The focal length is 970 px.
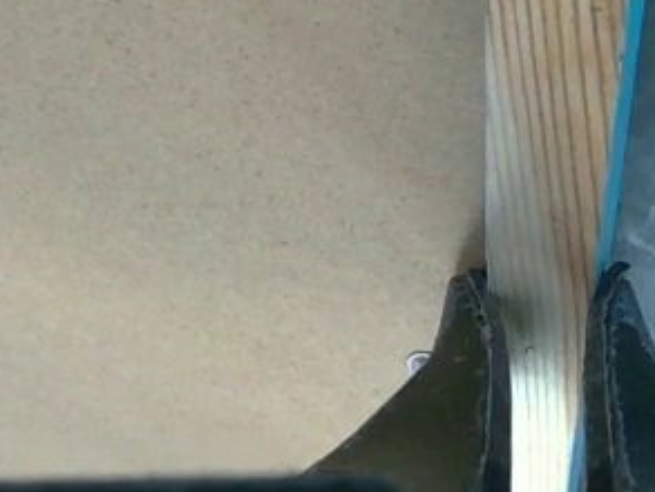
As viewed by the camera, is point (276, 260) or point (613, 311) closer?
point (613, 311)

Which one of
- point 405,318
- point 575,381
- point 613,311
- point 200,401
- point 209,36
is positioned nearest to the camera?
point 575,381

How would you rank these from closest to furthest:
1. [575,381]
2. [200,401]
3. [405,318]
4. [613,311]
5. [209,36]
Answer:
1. [575,381]
2. [613,311]
3. [209,36]
4. [405,318]
5. [200,401]

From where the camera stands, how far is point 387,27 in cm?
14.2

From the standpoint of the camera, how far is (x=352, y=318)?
19.4 cm

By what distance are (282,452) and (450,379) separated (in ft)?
0.471

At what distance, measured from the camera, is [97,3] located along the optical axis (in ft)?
0.519

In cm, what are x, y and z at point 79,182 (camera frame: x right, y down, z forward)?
(-4.3, -1.2, 19.1)

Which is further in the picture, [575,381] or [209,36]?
[209,36]

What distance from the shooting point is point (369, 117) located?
0.510ft

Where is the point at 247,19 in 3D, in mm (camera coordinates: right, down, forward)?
(-11, -34, 150)

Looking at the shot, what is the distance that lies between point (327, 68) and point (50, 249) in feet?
0.275

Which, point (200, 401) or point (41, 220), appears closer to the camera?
point (41, 220)

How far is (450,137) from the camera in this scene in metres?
0.153

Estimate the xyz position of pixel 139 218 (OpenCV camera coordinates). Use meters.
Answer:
(-0.033, -0.005, 0.193)

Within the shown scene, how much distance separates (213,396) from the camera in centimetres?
23.1

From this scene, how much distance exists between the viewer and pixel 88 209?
0.196 metres

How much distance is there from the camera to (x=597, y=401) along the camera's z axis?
91 mm

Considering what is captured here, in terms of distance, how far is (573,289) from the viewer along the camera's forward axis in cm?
12.7

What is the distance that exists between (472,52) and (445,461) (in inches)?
3.00

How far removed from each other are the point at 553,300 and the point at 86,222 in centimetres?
10.4

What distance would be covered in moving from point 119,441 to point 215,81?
0.127 m

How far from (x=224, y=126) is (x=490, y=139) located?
6.3cm
